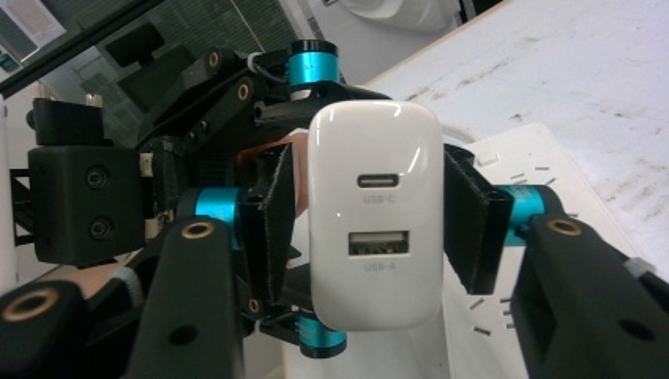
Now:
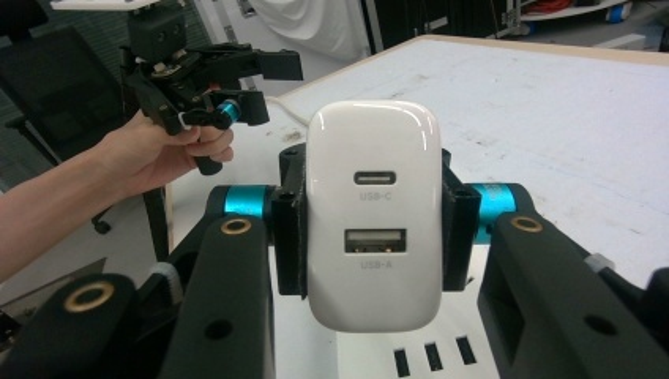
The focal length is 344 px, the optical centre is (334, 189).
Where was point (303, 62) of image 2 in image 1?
[388, 41]
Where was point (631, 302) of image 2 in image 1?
on the gripper
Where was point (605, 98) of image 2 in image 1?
out of view
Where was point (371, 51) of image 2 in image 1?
[462, 18]
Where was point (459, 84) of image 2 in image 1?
[583, 41]
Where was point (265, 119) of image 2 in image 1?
hidden
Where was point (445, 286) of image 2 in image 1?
on the gripper
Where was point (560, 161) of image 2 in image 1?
out of view
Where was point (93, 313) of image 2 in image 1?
on the gripper
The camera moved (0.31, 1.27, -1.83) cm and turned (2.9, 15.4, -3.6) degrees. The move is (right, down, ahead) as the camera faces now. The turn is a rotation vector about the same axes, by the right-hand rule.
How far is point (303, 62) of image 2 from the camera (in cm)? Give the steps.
In image 1: (388, 41)
Lens distortion: small
Without the rotation = (388, 41) rotated by (-2.9, -15.4, 3.6) degrees = (303, 63)
Parallax in y = 63 - 62 = 1 px, too small to triangulate
Depth by eye ≈ 185.0 cm
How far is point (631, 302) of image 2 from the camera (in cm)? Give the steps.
In image 1: it moves with the camera, so can't triangulate
Depth by eye ≈ 6.4 cm
